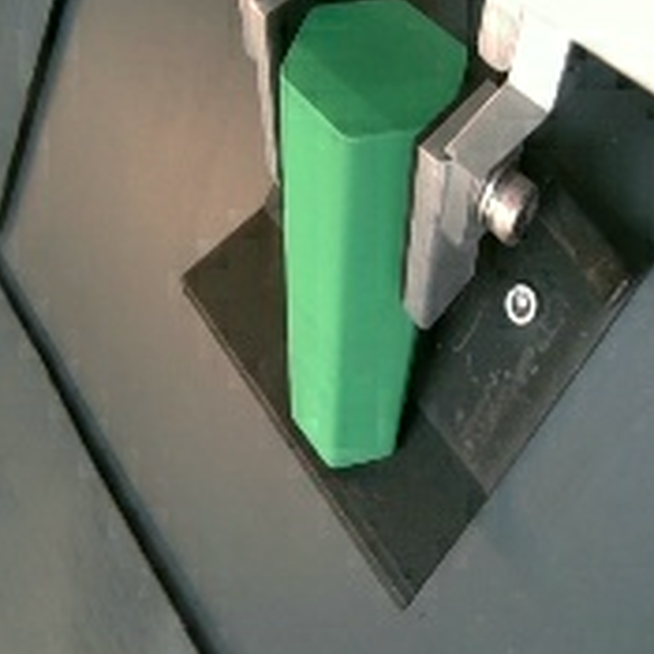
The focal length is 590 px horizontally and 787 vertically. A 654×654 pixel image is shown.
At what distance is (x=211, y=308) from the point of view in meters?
0.21

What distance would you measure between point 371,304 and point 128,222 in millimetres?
186

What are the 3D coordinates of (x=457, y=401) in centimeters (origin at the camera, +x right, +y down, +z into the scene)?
(4.4, 1.9, 19.7)

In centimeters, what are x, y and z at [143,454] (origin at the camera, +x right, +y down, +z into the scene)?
(-9.3, 4.9, 29.8)

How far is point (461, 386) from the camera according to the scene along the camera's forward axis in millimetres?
195

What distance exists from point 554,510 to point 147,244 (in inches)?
7.92

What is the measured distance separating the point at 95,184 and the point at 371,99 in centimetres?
22.5

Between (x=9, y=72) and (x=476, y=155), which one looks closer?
(x=476, y=155)

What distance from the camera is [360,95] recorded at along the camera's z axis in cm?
11.7

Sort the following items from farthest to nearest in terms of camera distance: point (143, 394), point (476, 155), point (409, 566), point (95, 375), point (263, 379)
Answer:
point (95, 375) → point (143, 394) → point (263, 379) → point (409, 566) → point (476, 155)

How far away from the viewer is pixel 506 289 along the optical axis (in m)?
0.18

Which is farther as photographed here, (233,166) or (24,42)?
(24,42)

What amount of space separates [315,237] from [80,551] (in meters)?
0.22

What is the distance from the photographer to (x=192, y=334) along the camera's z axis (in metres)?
0.27

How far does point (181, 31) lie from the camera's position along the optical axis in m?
0.26

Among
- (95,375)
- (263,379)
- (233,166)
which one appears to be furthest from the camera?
(95,375)

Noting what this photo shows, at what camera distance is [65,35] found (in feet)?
1.00

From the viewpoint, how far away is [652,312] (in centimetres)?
16.9

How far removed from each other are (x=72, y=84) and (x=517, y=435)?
25.7 centimetres

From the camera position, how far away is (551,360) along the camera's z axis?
17.8 cm

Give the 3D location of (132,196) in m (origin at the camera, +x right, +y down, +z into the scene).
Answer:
(-0.095, -0.048, 0.286)

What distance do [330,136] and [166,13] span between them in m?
0.18

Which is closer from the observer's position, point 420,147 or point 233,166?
point 420,147
